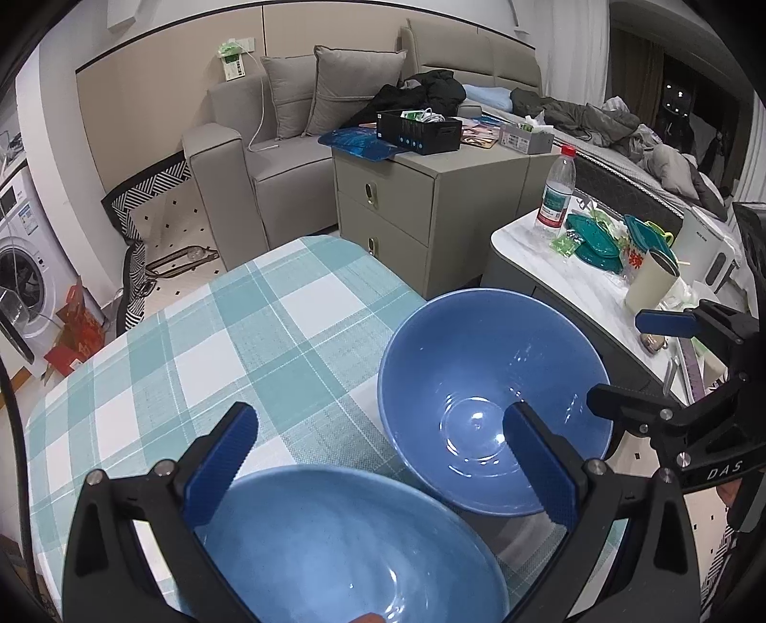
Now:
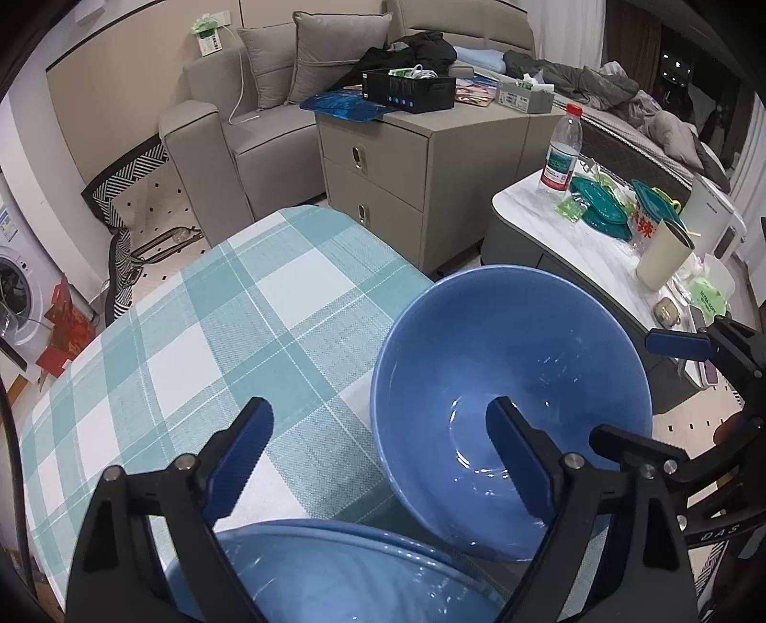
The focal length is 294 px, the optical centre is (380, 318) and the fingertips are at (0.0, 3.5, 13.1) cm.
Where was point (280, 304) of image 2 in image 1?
[300, 317]
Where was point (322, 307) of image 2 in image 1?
[337, 322]
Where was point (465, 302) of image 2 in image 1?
[454, 317]
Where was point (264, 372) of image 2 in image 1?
[285, 372]
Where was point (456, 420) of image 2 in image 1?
[445, 413]
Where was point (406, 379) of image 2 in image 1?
[405, 380]
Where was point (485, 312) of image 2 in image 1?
[471, 326]
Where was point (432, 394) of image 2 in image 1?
[427, 394]
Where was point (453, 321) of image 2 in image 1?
[444, 331]
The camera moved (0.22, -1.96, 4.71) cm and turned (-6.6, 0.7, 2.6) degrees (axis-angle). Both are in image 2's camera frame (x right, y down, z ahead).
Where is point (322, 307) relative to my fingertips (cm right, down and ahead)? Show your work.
Match in image 1: (337, 322)
Lens distortion: small
With the camera's turn undone = (337, 322) rotated by (6.6, -0.7, -2.6) degrees = (333, 290)
Shift in y = 290 - 307 = -17 px
Pixels from centre = 290 - 318 = -28 px
Depth = (focal length × move down - pixels from centre × move ahead) / shift = (294 × (-1.96) - (-28) × 4.71) / (-17) = (-576.24 - (-131.88)) / (-17) = -444.36 / (-17) = 26.1 cm
Right of the camera = (x - centre x) × depth / focal length = (322 - 380) × 26.1 / 294 = -5.1 cm
Down from the camera = (y - centre y) × depth / focal length = (307 - 318) × 26.1 / 294 = -1.0 cm
From the fingertips = (right, down, depth) - fingertips = (-5.1, -1.0, 26.1) - (0.0, 3.5, 13.1) = (-5.1, -4.5, 13.0) cm
Between the fingers? no
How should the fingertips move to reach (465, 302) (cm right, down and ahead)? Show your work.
Match in image 1: (454, 317)
Lens distortion: small
With the camera's turn undone = (454, 317) rotated by (6.6, -0.7, -2.6) degrees = (450, 280)
Shift in y = 280 - 302 = -22 px
Pixels from centre = 280 - 318 = -38 px
Depth = (focal length × move down - pixels from centre × move ahead) / shift = (294 × (-1.96) - (-38) × 4.71) / (-22) = (-576.24 - (-178.98)) / (-22) = -397.26 / (-22) = 18.1 cm
Right of the camera = (x - centre x) × depth / focal length = (465 - 380) × 18.1 / 294 = 5.2 cm
Down from the camera = (y - centre y) × depth / focal length = (302 - 318) × 18.1 / 294 = -1.0 cm
From the fingertips = (right, down, depth) - fingertips = (5.2, -1.0, 18.1) - (0.0, 3.5, 13.1) = (5.2, -4.5, 5.0) cm
Between the fingers? no
